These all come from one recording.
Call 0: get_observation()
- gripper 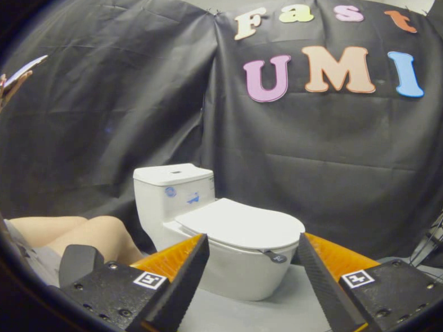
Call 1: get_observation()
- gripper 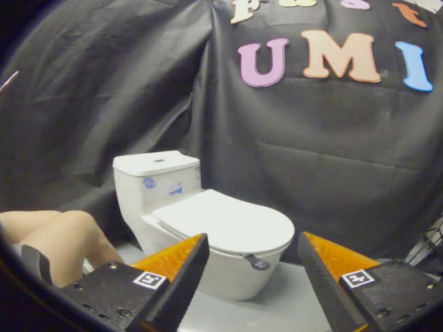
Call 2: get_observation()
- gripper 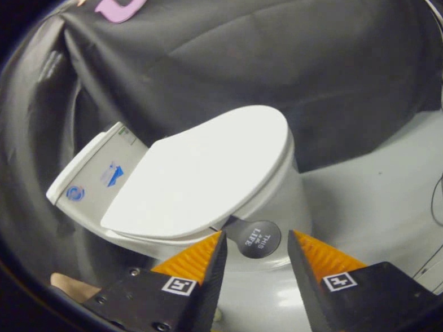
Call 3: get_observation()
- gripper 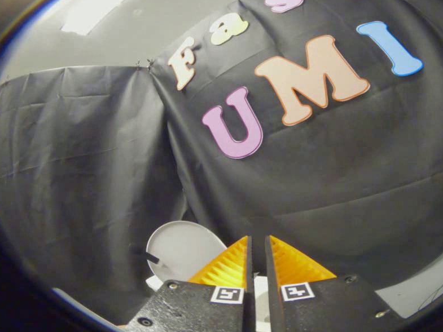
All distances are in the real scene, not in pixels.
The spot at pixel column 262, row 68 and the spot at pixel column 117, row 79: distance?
Straight line: 115.8 cm.
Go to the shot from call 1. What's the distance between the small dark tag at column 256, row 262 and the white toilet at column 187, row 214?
That's roughly 31.7 cm.
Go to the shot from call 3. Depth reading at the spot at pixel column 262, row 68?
Approximately 65.2 cm.
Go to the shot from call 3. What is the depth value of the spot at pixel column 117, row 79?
I'd estimate 109.4 cm.
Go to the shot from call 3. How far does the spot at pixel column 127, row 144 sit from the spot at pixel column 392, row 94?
Looks like 127.3 cm.
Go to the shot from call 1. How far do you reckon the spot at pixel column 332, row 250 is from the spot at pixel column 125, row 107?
Roughly 84.5 cm in a straight line.
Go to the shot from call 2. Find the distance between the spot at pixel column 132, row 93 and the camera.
About 54.3 cm.
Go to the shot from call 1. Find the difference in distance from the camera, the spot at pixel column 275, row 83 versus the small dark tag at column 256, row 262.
by 34.9 cm
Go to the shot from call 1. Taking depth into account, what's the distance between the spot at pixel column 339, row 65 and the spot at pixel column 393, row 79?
That's roughly 27.6 cm.
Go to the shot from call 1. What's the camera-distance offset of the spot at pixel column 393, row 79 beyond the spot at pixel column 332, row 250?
32.0 cm behind.
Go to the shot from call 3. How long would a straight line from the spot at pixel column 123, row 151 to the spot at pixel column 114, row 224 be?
About 46.2 cm.
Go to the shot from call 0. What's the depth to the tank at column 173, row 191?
Depth: 68.1 cm.
